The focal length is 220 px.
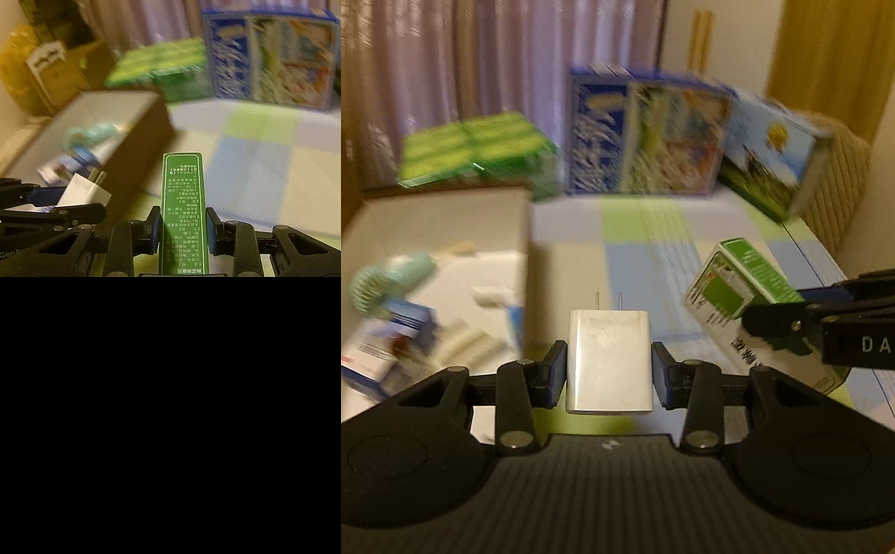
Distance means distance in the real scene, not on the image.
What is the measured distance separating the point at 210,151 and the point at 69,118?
34.7cm

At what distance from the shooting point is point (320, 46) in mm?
349

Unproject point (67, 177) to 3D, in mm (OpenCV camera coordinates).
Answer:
(-189, 68, 380)

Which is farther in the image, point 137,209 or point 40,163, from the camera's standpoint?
point 40,163

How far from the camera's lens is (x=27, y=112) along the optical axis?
1506 millimetres

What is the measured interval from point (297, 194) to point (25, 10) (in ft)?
6.414

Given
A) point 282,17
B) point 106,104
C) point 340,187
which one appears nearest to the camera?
point 340,187

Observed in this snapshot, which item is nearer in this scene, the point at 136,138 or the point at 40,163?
the point at 136,138

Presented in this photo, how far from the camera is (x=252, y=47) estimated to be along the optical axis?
42.8 centimetres

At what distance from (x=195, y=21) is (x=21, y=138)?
4.605 ft

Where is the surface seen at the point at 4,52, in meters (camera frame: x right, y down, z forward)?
(-1.106, -0.597, 1.118)

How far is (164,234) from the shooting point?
0.121 meters

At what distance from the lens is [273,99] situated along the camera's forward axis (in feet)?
1.609

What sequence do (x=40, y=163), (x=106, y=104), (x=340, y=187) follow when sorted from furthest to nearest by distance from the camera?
(x=106, y=104) → (x=40, y=163) → (x=340, y=187)

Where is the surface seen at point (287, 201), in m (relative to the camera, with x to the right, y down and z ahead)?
(0.184, 0.098, 0.313)

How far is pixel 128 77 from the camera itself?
56.0 centimetres

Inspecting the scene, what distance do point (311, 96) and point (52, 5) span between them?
1.930 metres

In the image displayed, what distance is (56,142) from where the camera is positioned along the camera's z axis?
0.491 metres

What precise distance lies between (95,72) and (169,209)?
3.894ft

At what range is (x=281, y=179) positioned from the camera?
1.133 ft

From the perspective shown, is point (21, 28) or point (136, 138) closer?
point (136, 138)

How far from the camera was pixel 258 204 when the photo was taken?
0.325 m

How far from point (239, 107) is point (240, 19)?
212 millimetres
